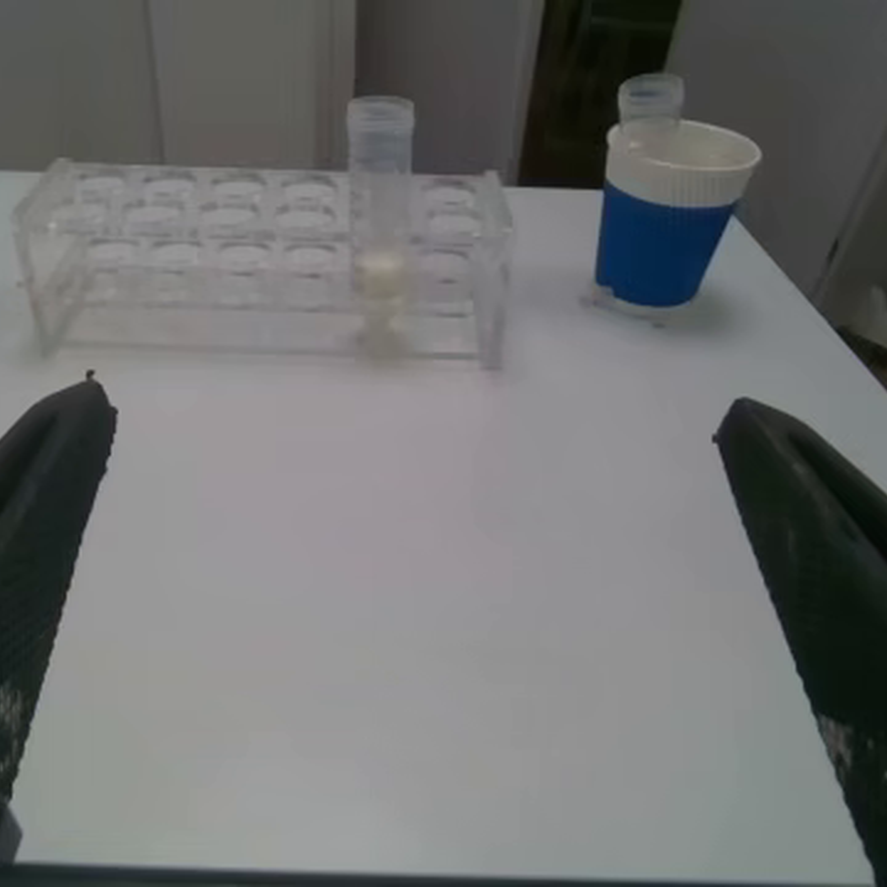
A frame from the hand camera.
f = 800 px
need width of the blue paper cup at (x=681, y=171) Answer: 6.2 cm or so.
